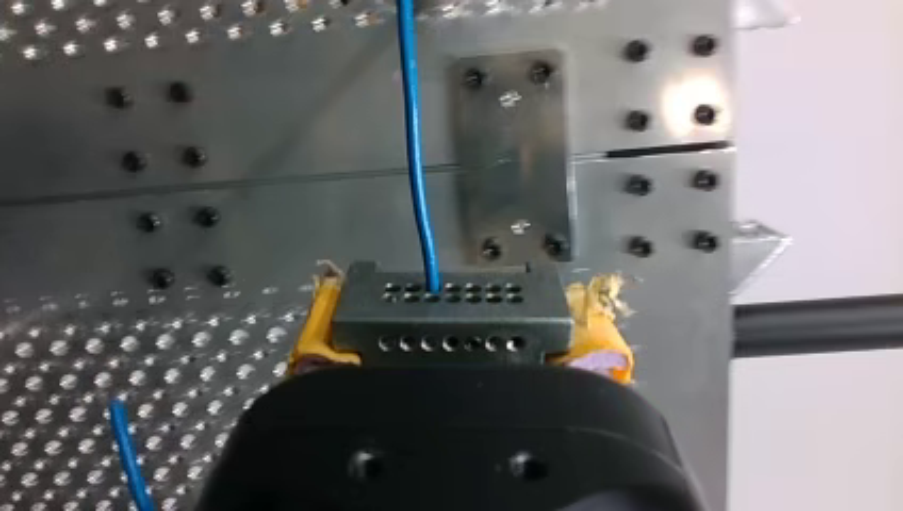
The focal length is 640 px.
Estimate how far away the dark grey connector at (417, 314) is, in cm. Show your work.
True span ~ 4.3 cm
Edge pixels: (335, 313), (571, 318)
Apparent span = sqrt((571 - 335)**2 + (318 - 313)**2) = 236 px
Distance = focal length * true span / apparent span = 640 * 4.3 / 236 = 11.7 cm
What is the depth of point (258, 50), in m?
0.30
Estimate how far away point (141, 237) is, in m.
0.33
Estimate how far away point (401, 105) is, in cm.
30.3
